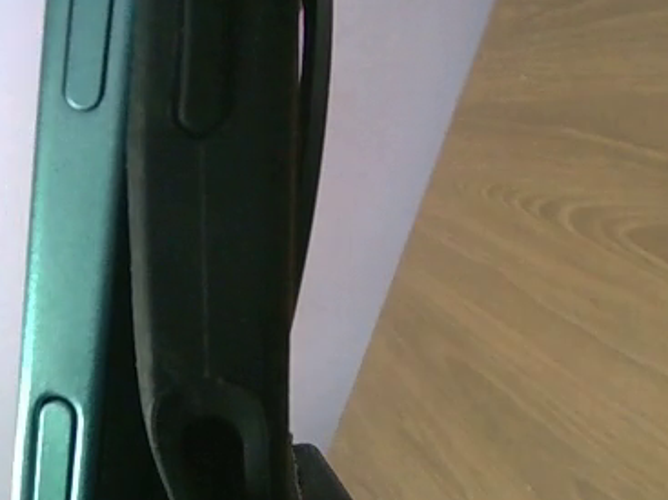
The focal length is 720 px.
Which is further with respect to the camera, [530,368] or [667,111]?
[530,368]

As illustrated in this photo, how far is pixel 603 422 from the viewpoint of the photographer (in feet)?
1.38

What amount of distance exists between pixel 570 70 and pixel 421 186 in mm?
251

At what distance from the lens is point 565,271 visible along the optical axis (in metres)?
0.49

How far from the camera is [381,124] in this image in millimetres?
748

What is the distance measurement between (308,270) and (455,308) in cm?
20.8

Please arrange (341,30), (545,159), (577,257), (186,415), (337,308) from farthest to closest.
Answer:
(337,308) → (341,30) → (545,159) → (577,257) → (186,415)

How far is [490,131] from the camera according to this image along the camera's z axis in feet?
2.07

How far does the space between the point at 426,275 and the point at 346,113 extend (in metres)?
0.19

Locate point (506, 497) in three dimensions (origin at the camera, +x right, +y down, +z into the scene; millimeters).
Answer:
(109, 158, 474)

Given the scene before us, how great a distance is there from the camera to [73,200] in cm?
6.1

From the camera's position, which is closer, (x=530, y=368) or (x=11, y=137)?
(x=530, y=368)

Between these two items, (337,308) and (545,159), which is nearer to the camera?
(545,159)

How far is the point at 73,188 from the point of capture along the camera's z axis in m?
0.06

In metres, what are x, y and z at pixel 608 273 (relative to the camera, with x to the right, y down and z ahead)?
(0.163, 0.014, 0.449)

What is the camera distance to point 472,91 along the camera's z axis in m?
0.69

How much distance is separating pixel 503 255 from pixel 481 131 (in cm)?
13.9

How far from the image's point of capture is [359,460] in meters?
0.68

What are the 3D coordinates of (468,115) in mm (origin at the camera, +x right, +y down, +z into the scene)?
(122, -124, 676)

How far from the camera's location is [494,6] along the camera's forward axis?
2.274ft

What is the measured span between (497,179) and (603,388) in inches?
8.69

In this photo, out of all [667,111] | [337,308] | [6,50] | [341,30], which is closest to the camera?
[667,111]

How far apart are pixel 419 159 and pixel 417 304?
0.18 metres
